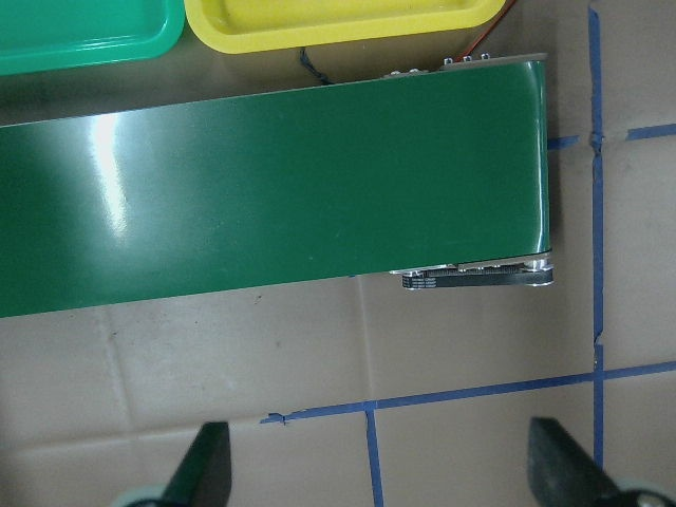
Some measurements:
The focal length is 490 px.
### Kindly provide the distance between the surface at (417, 56) and the surface at (583, 432).
roughly 425 millimetres

### How much farther away does the surface at (583, 432) sit than the surface at (411, 255)?
roughly 126 millimetres

### what is distance of the surface at (473, 221) to the camera
roughly 394 millimetres

### ok so the surface at (417, 56) and the surface at (104, 155), which one is further away from the camera in this shot
the surface at (417, 56)

### the camera and the surface at (53, 450) more than 650 millimetres apart? Reply YES or NO.
NO

### Depth reading at the surface at (6, 176)?
roughly 371 millimetres

